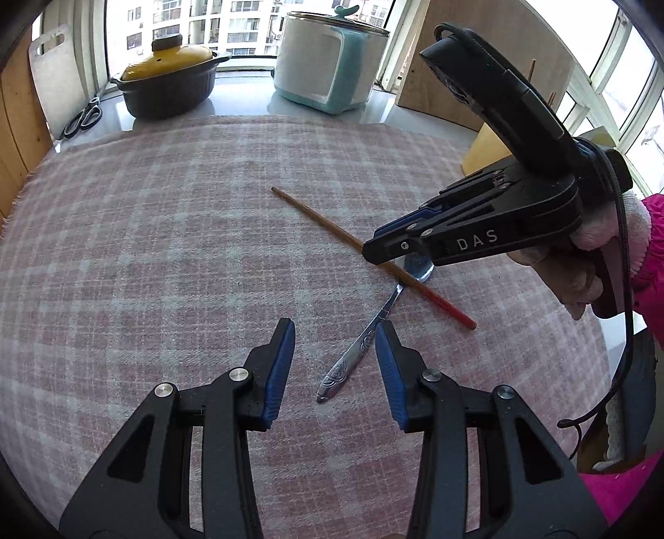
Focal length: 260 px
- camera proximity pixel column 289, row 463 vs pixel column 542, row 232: Pixel column 542, row 232.
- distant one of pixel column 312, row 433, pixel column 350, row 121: Pixel column 350, row 121.
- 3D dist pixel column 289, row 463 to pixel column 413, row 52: 598 millimeters.
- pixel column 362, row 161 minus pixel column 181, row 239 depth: 106 millimeters.
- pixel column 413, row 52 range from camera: 347 millimeters.
